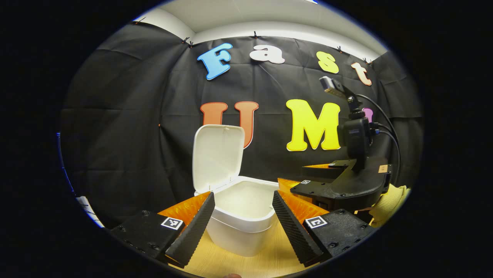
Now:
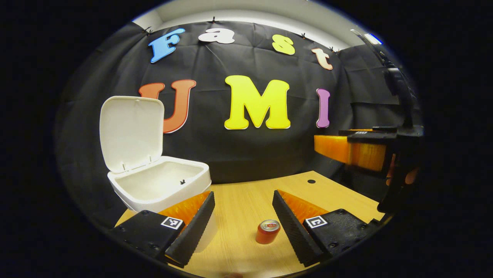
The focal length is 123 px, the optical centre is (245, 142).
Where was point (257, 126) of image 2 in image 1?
[314, 147]
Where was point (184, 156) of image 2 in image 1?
[247, 174]
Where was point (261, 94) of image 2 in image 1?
[317, 117]
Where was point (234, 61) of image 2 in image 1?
[290, 83]
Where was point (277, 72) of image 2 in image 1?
[328, 94]
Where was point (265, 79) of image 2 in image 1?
[320, 102]
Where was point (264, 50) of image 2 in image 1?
[313, 70]
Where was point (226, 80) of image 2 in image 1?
[287, 104]
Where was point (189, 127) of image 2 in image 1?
[253, 147]
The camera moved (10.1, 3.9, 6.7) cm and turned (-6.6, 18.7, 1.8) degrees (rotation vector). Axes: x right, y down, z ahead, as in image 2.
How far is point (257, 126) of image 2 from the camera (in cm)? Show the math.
In image 1: (314, 147)
Lens distortion: too large to triangulate
Estimated depth: about 59.1 cm
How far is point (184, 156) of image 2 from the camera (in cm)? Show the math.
In image 1: (247, 174)
Lens distortion: too large to triangulate
Estimated depth: about 51.4 cm
